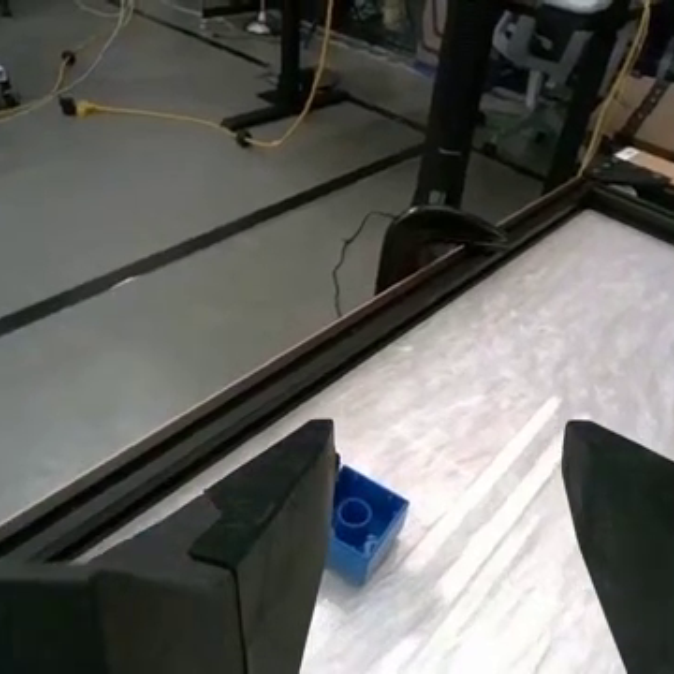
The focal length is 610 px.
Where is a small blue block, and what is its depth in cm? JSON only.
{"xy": [366, 506], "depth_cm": 24.5}
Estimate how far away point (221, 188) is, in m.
2.255
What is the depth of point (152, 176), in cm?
226.4
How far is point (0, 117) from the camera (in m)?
2.549
